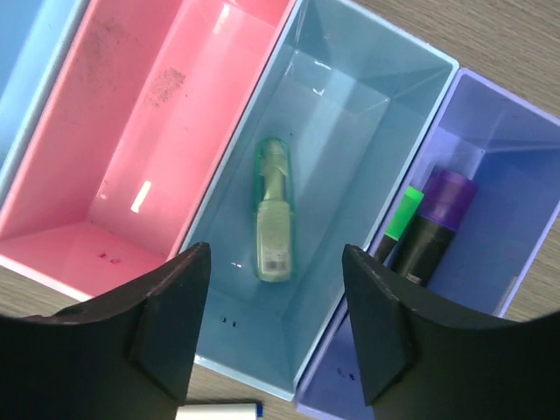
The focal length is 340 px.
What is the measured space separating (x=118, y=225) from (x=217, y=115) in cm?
9.1

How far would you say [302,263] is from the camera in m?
0.216

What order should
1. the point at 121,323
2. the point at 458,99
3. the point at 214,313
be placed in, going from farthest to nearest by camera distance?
the point at 214,313 > the point at 458,99 > the point at 121,323

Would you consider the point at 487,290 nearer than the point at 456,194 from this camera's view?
Yes

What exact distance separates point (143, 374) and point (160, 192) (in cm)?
14.6

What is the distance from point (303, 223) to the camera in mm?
215

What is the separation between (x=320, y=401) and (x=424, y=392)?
0.107 metres

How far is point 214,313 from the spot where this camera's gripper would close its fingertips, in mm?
65

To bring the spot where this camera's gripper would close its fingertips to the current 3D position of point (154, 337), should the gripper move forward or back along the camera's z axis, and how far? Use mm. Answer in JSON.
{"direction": "back", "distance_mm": 64}

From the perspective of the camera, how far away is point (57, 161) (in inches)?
6.17

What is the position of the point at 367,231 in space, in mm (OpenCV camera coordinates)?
(38, 10, 154)

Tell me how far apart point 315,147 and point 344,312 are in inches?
4.05

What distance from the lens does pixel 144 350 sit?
0.080m

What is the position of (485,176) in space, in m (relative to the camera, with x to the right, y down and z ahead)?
(0.125, -0.020, 0.209)

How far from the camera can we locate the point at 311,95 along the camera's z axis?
8.15 inches

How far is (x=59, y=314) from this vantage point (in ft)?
0.231

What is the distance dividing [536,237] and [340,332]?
0.125m

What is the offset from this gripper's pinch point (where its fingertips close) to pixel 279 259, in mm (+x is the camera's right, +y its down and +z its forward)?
(2, 12, 54)

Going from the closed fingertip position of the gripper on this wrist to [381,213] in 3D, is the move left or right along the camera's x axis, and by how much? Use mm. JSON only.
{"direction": "right", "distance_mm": 46}

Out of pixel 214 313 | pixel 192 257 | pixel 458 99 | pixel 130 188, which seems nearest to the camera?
pixel 192 257

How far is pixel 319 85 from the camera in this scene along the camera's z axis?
0.678 feet

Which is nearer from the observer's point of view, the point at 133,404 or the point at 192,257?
the point at 133,404

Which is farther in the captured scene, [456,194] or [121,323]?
[456,194]

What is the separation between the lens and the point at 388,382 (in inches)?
3.40

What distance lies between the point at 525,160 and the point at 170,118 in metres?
0.201

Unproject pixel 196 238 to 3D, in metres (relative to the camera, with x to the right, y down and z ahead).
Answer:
(-0.041, 0.014, 0.165)

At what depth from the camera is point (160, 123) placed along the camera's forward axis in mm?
205
